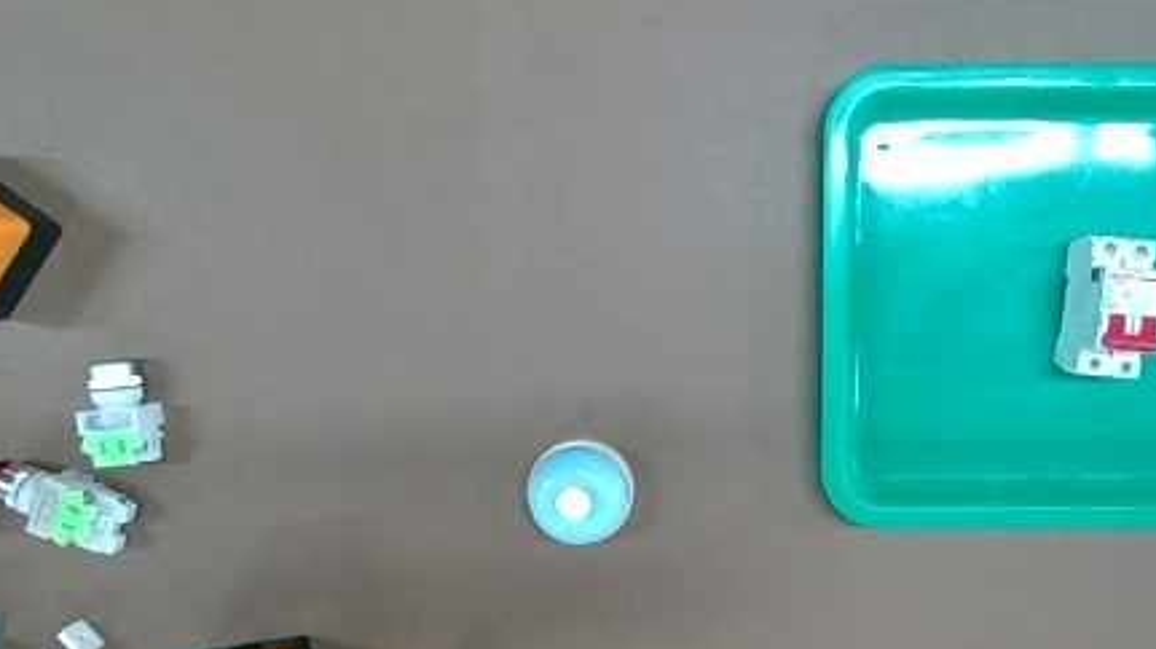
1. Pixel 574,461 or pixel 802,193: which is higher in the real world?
Pixel 574,461
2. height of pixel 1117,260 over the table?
~4.7 centimeters
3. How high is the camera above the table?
~62.6 centimeters
